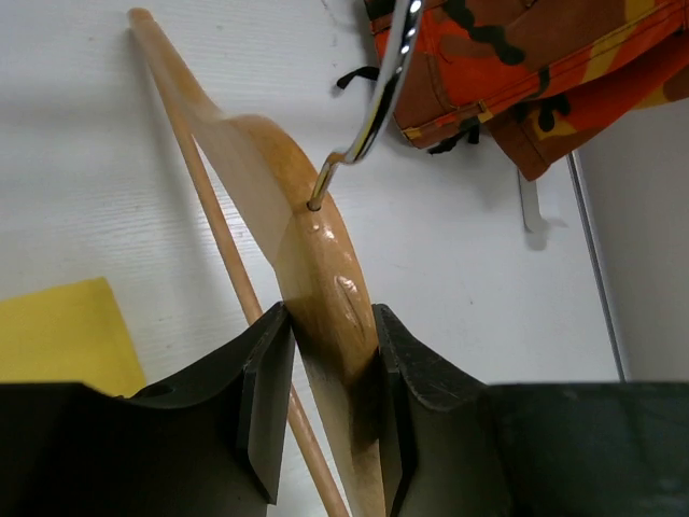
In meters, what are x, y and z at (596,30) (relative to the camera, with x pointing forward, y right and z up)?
(0.245, 0.147, 0.138)

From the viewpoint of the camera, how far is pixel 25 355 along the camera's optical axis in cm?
21.1

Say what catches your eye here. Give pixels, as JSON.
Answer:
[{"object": "metal hook", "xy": [383, 87]}]

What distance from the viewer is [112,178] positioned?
26.3cm

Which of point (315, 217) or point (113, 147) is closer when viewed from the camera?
point (315, 217)

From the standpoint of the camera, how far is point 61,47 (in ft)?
0.856

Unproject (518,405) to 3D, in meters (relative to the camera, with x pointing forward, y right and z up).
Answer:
(0.032, 0.013, -0.011)

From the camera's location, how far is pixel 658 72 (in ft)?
0.859

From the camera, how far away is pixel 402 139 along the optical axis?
0.364 metres

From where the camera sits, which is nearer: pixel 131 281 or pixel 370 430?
pixel 370 430

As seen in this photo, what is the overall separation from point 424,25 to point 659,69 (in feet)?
0.535

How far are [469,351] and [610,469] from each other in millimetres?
350

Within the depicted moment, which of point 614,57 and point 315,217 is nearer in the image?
point 315,217

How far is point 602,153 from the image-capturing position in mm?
479

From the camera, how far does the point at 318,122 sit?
331 mm

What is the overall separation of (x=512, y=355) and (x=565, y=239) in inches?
5.66

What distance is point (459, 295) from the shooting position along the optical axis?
367 millimetres

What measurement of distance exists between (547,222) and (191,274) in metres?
0.321
